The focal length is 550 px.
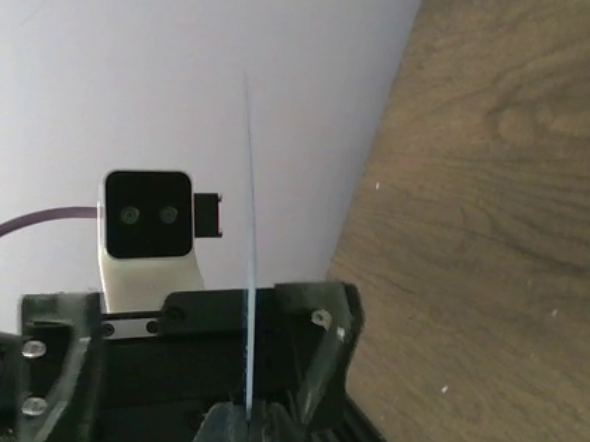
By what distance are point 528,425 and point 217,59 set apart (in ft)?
1.677

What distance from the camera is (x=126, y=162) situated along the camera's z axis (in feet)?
2.131

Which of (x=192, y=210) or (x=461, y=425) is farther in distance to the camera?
(x=461, y=425)

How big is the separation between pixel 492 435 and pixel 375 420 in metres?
0.141

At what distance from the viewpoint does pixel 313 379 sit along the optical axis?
0.212m

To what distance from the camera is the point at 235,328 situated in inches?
9.36

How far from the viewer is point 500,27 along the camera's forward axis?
0.491 m

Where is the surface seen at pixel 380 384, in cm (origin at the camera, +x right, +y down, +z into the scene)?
(7.5, 14.6, 49.4)

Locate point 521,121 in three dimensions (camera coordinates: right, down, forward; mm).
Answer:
(168, -74, 429)

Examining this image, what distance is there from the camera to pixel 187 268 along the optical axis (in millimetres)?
257

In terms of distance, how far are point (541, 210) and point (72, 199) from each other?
50.0 cm

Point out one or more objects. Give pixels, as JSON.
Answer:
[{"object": "card", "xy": [251, 238]}]

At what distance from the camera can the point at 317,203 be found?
28.62 inches

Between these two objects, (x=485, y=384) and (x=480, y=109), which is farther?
(x=480, y=109)

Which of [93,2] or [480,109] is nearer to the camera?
[480,109]

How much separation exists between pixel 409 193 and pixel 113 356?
0.393 m

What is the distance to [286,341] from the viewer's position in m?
0.232

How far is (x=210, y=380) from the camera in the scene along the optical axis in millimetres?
220
